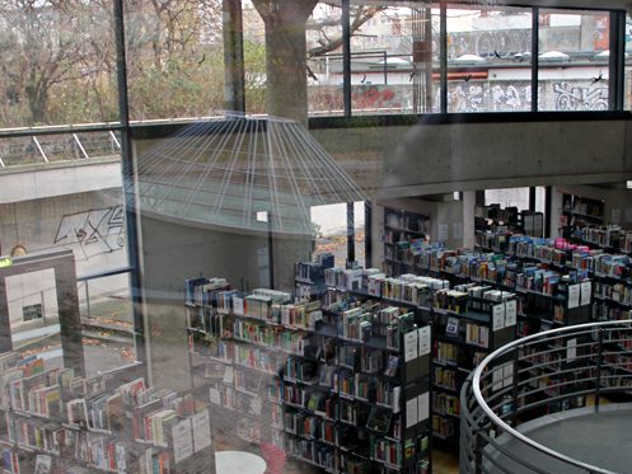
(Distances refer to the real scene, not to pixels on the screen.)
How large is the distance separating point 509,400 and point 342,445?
145cm

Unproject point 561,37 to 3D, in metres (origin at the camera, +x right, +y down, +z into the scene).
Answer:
(3.82, -3.10, 12.06)

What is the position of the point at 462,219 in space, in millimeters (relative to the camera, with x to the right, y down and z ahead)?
(2168, -263, 11445)

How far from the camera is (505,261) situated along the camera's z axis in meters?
8.24

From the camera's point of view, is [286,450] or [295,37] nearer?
[286,450]

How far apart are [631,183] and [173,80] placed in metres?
7.67

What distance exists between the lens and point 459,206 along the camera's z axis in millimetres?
11384

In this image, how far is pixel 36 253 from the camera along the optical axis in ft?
27.5

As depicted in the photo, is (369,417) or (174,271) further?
(174,271)

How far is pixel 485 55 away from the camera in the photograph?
11399 millimetres

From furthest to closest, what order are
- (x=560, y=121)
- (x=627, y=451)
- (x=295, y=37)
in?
1. (x=560, y=121)
2. (x=295, y=37)
3. (x=627, y=451)

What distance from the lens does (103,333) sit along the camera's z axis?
28.4ft

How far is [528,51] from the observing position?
11.9 metres

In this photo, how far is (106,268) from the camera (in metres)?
8.82

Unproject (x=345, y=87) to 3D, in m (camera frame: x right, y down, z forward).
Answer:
(0.39, -1.98, 10.37)

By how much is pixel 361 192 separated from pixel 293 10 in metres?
2.57

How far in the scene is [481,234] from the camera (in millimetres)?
10276

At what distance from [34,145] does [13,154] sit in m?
0.24

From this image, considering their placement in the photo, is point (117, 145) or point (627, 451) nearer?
point (627, 451)

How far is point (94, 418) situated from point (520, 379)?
4.21 metres

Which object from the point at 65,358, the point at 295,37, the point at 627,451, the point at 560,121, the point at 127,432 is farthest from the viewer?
the point at 560,121

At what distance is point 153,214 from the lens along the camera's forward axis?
9.18 meters

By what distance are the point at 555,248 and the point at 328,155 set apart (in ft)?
10.3
